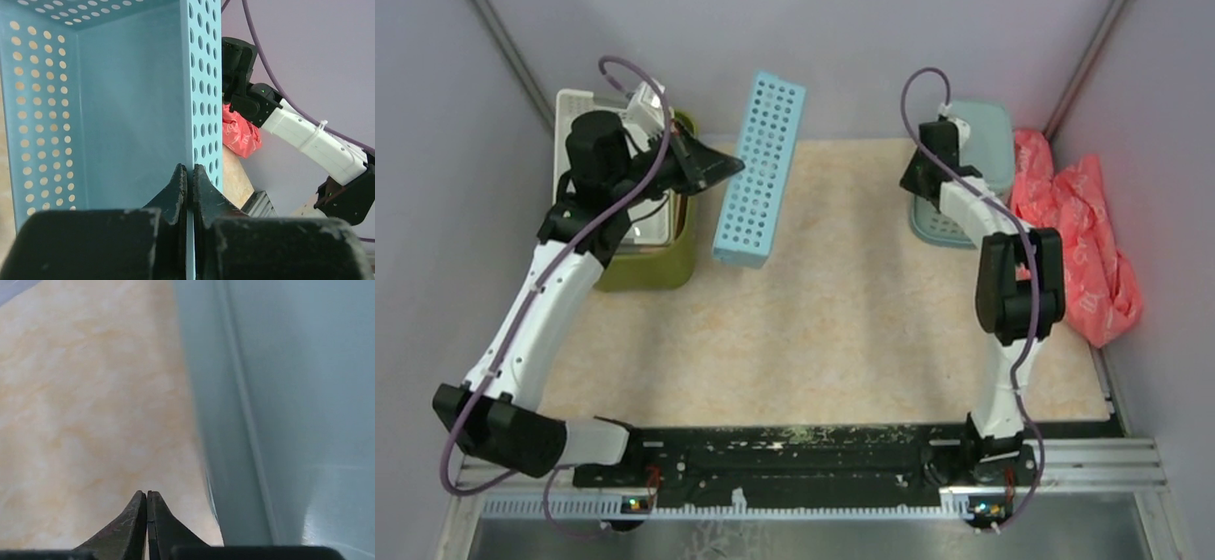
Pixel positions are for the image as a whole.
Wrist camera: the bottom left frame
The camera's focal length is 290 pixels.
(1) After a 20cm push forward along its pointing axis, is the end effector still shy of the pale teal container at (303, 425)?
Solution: No
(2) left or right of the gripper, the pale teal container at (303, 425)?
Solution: right
